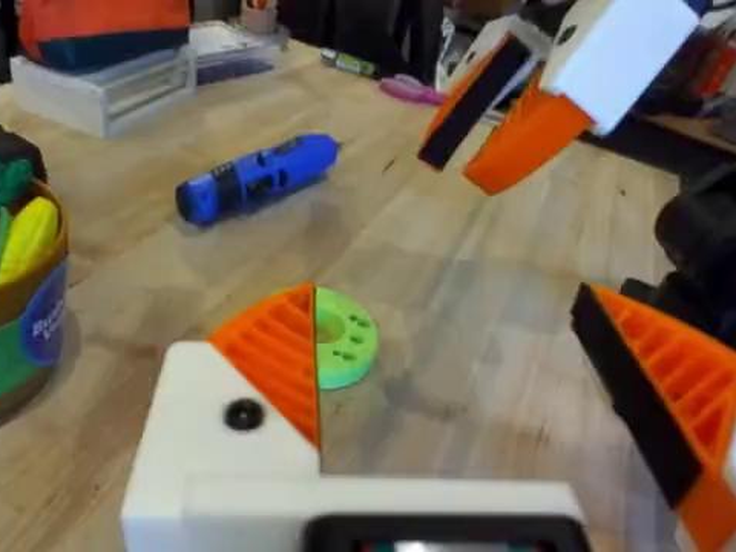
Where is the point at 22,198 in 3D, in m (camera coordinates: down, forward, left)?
(-0.043, 0.296, 0.193)

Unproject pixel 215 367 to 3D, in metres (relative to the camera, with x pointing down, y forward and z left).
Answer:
(0.025, 0.152, 0.043)

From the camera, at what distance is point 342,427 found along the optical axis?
0.349 metres

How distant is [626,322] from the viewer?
0.561ft

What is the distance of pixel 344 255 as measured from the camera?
501 mm

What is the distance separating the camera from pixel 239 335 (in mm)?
167

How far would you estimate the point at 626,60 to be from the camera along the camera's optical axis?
0.763 ft

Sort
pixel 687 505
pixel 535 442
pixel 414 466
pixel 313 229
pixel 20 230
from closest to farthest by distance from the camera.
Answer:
pixel 687 505, pixel 20 230, pixel 414 466, pixel 535 442, pixel 313 229

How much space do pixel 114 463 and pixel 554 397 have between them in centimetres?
30.3

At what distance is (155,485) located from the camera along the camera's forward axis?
11.5cm

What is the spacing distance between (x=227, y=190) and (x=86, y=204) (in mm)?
123

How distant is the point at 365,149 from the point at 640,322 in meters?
0.563

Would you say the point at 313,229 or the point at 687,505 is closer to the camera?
the point at 687,505

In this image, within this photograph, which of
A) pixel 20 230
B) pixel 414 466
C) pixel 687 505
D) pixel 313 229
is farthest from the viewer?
pixel 313 229

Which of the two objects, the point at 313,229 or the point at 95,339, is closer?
the point at 95,339

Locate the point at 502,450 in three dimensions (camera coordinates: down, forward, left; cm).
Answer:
(11.2, 36.9, -8.6)

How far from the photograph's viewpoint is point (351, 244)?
0.518 metres

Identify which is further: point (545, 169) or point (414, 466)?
point (545, 169)

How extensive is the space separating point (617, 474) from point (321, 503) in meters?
0.331

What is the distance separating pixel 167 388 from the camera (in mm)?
142

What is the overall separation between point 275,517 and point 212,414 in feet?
0.124

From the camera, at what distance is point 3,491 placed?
0.262 metres

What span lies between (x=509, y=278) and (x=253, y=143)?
0.323 meters
